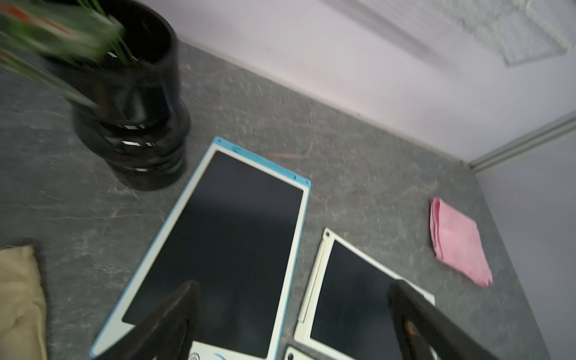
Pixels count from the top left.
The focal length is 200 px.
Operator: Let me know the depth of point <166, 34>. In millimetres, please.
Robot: 182
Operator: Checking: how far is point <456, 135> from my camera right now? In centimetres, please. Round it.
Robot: 63
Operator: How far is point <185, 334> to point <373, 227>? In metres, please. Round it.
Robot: 0.39
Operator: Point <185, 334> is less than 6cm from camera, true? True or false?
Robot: false
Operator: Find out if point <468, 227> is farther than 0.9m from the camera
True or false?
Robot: false
